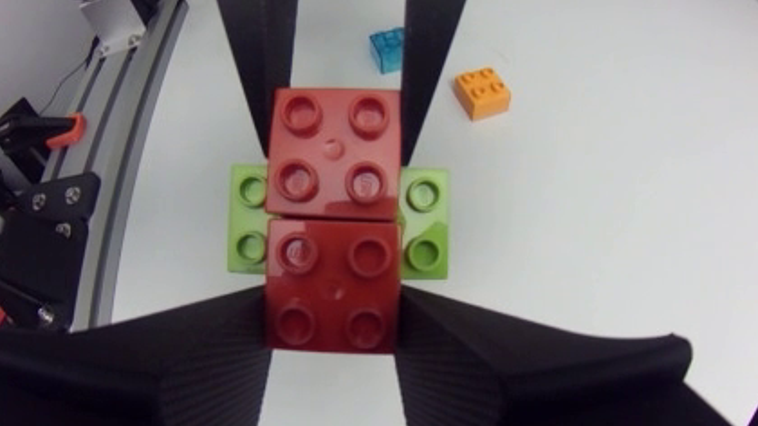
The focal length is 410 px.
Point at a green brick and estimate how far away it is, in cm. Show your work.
Position in the image: (423, 190)
Endpoints: (401, 223), (448, 223)
Span in the image = 448 - 401 = 47 px
Physical span: about 1.2 cm
Depth = focal length * physical span / span in the image = 410 * 1.2 / 47 = 10.5 cm
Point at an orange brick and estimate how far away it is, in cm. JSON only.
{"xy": [480, 89], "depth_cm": 27.5}
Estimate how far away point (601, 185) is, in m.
0.242
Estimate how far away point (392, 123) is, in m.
0.095
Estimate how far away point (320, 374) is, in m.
0.212
